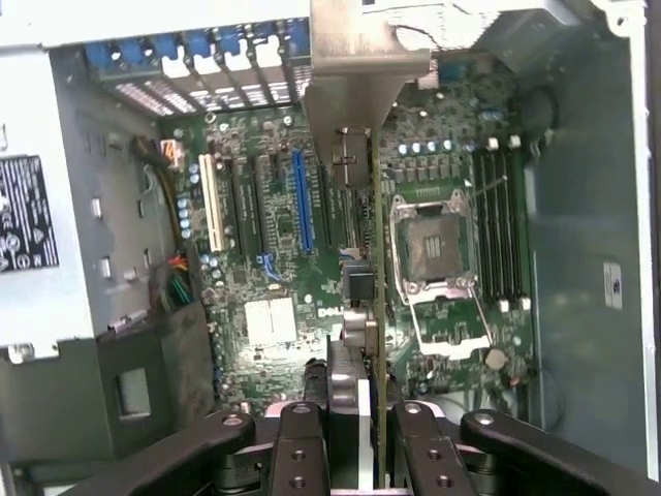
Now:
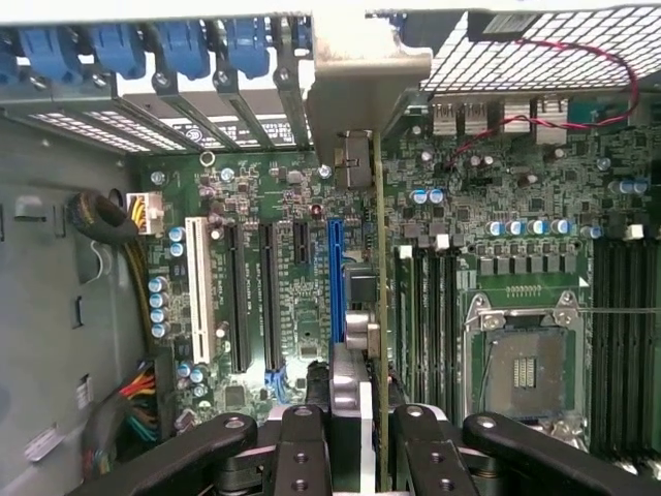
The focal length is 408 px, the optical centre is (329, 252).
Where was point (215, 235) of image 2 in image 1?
[219, 166]
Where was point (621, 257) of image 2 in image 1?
[490, 163]
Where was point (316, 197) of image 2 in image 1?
[283, 138]
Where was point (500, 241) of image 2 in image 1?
[408, 158]
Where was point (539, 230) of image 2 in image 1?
[433, 149]
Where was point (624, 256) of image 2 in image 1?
[492, 162]
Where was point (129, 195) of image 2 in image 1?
[163, 142]
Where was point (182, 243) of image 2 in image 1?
[197, 173]
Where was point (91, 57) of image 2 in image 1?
[150, 50]
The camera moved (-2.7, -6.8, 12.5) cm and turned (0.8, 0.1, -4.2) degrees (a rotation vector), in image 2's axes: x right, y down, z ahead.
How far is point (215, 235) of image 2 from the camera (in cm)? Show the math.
Match in image 1: (219, 166)
Lens distortion: small
Without the rotation = (219, 166) rotated by (-0.8, -0.1, 4.2) degrees = (225, 164)
Parallax in y = 164 - 235 = -71 px
Pixels from centre = 164 - 252 = -88 px
Depth = (focal length * move down - pixels from centre * move ahead) / parallax = (408 * (-6.8) - (-88) * 12.5) / (-71) = (-2774.4 - (-1100)) / (-71) = -1674.4 / (-71) = 23.6 cm
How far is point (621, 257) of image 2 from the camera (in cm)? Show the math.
Match in image 1: (490, 163)
Lens distortion: small
Without the rotation = (490, 163) rotated by (-0.8, -0.1, 4.2) degrees = (495, 181)
Parallax in x = 495 - 621 = -126 px
Pixels from centre = 495 - 329 = 166 px
Depth = (focal length * move right - pixels from centre * move ahead) / parallax = (408 * (-2.7) - 166 * 12.5) / (-126) = (-1101.6 - 2075) / (-126) = -3176.6 / (-126) = 25.2 cm
